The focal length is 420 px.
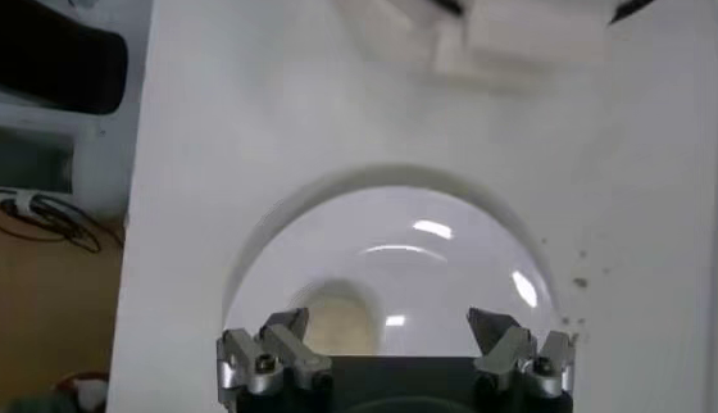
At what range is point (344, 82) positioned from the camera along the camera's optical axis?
0.407m

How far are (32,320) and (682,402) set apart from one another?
122.7 cm

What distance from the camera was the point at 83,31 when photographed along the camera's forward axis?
2.654ft

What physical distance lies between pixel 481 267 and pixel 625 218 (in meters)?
0.167

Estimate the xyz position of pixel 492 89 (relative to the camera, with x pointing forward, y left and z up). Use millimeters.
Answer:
(419, -134, 117)

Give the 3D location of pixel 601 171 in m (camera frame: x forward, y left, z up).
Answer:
(0.427, -0.252, 0.036)

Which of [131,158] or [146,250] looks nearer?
[146,250]

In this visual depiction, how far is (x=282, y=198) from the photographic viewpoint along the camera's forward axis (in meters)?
0.398

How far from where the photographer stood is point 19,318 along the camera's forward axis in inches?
38.30

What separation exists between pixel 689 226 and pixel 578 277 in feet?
0.448

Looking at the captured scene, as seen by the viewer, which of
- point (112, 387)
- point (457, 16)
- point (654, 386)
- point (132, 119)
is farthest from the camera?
point (132, 119)

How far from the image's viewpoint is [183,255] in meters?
0.388

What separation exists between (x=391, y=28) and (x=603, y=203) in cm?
27.9

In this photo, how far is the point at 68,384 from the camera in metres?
0.967

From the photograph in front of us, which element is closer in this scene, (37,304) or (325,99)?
(325,99)

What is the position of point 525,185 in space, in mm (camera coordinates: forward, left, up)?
(419, -168, 21)

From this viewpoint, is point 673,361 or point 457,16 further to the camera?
point 673,361

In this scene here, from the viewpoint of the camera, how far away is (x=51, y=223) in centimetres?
93.4

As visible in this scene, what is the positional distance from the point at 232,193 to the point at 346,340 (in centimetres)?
17.4

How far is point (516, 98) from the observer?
421 mm

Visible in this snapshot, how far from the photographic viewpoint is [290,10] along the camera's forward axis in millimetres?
406

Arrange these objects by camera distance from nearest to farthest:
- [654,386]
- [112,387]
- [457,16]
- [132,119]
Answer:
[457,16]
[112,387]
[654,386]
[132,119]

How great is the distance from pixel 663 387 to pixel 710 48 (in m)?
0.366
